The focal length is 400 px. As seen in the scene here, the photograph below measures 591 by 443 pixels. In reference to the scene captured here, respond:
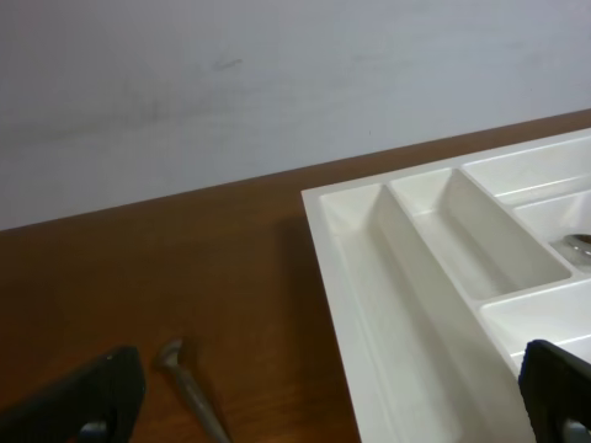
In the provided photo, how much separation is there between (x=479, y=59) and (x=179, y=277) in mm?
513

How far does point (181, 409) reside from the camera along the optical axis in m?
0.30

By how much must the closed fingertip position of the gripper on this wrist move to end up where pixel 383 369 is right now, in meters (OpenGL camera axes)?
(0.056, -0.074, -0.191)

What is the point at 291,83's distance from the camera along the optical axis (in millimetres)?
566

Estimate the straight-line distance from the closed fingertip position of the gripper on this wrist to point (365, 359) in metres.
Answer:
0.16

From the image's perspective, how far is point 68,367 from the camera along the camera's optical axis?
1.178 ft

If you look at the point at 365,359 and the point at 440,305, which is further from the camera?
the point at 440,305

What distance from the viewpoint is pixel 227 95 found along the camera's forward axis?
56.7cm

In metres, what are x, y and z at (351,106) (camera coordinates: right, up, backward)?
(0.084, 0.170, -0.587)

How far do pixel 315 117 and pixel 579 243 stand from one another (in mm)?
382

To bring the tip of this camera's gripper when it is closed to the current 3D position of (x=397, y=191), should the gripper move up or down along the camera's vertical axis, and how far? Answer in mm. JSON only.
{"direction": "up", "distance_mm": 67}

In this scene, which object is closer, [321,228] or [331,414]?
[331,414]

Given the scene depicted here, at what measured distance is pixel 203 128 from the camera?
0.58 metres

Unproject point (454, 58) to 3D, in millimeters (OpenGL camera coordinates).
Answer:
(234, 240, -564)

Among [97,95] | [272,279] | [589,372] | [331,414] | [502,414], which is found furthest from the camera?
[97,95]

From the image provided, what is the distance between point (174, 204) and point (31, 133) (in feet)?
0.66

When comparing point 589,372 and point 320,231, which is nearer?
point 589,372

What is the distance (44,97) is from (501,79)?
2.100 feet

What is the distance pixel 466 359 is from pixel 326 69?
17.19 inches

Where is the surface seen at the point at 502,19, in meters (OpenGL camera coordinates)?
(0.297, 0.291, -0.543)

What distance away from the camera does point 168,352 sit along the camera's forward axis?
33.7cm

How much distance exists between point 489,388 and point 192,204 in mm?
454

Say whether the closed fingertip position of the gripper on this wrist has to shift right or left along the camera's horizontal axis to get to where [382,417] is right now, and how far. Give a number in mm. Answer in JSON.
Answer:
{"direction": "right", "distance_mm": 37}

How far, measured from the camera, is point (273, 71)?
0.56 metres

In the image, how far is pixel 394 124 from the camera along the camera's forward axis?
1.982ft

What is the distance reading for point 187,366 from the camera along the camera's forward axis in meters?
0.33

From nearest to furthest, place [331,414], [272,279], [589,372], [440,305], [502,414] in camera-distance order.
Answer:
[589,372]
[502,414]
[331,414]
[440,305]
[272,279]
